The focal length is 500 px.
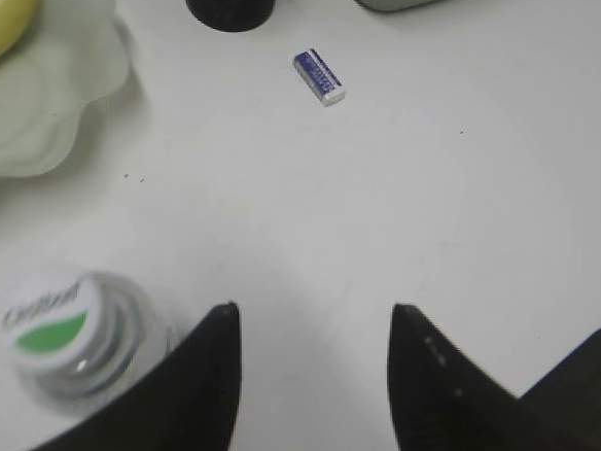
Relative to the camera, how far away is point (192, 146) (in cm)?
37.4

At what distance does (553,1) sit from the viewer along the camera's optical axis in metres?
0.48

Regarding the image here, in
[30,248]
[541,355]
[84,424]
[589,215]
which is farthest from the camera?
[589,215]

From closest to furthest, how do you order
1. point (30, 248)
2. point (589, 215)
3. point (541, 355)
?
1. point (30, 248)
2. point (541, 355)
3. point (589, 215)

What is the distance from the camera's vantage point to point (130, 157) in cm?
36.4

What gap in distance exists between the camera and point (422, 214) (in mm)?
387

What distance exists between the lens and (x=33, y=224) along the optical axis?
337 millimetres

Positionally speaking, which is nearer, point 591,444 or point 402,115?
point 591,444

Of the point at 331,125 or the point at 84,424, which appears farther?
the point at 331,125

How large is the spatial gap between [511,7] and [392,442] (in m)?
0.40

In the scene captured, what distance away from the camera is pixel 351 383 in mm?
339

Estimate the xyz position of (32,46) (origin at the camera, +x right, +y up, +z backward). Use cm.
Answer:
(-19.9, 13.3, -37.6)

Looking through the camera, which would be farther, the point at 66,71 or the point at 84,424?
the point at 66,71

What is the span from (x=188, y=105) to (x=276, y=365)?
0.661ft

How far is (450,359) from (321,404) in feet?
0.84

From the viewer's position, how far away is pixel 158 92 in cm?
38.4

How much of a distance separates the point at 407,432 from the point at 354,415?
242 mm

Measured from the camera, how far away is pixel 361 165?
1.287 ft

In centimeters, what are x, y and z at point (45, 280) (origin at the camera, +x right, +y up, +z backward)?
(-8.2, -1.8, -16.6)

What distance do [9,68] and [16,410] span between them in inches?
9.27

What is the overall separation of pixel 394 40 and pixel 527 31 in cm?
13.3

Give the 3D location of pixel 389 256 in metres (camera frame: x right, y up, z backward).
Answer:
(0.065, -0.023, -0.371)

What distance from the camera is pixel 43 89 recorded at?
1.208 feet
